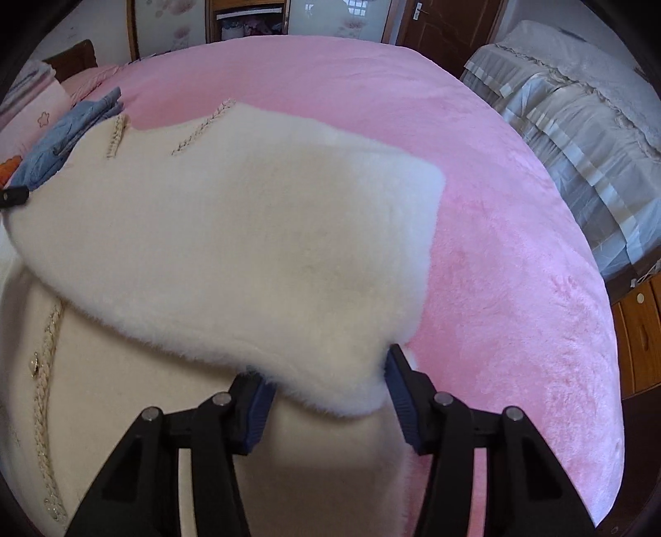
Measured from the camera, the spot at (300, 188) sits behind the spot at (331, 367) by 53 mm.
Measured from the camera, the spot at (436, 224) sits behind the spot at (405, 468) by 73 mm.
Measured from the camera, the spot at (473, 312) sits behind the spot at (305, 349) by 33 mm.
